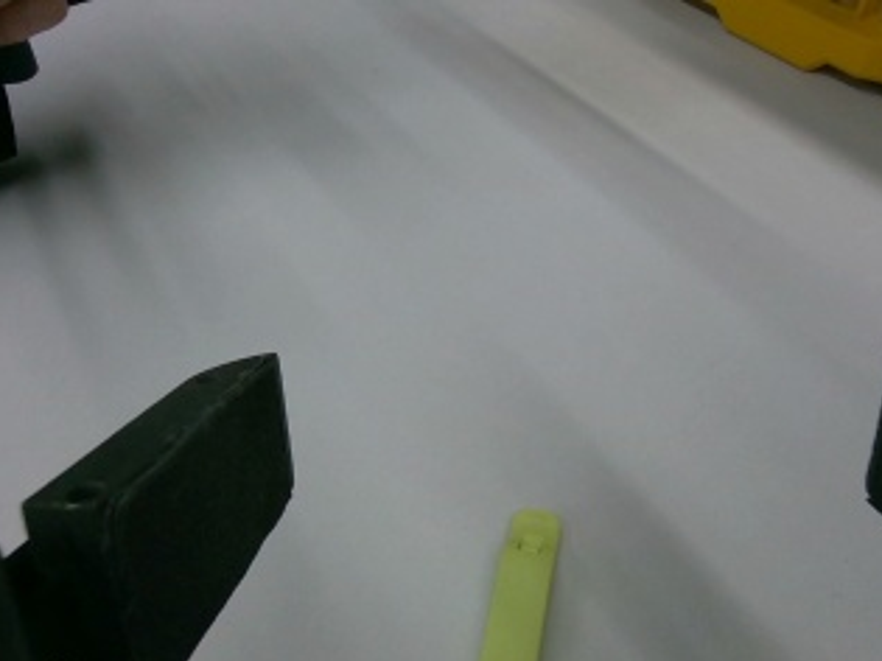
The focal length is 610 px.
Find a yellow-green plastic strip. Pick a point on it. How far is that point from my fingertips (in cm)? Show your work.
Where the fingertips would meet: at (570, 371), depth ≈ 11.2 cm
Yellow-green plastic strip: at (522, 589), depth ≈ 14.4 cm
Forward = object depth - fingertip depth = 14.4 - 11.2 = 3.2 cm
Right of the fingertips ≈ -0.9 cm
Down from the fingertips ≈ 5.4 cm
Distance = sqrt(forward^2 + right^2 + down^2) = sqrt(3.2^2 + (-0.9)^2 + 5.4^2) = 6.3 cm
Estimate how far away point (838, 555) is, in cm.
15.0
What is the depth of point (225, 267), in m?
0.227
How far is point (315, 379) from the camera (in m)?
0.194
